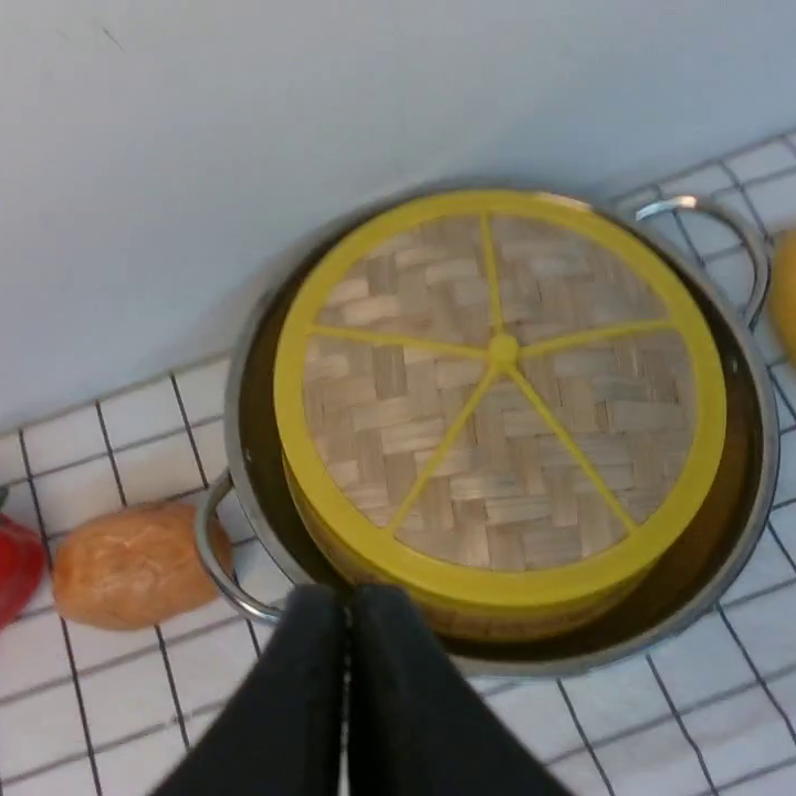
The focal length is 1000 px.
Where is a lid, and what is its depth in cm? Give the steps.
Position in the image: (501, 379)
Edges: (274, 399), (723, 399)
Span in the image = 723 − 274 = 449 px
Physical span ≈ 20.8 cm
Depth = focal length × physical span / span in the image = 1000 × 20.8 / 449 = 46.3 cm
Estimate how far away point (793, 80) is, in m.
0.56
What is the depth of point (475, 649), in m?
0.45
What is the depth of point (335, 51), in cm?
42.7
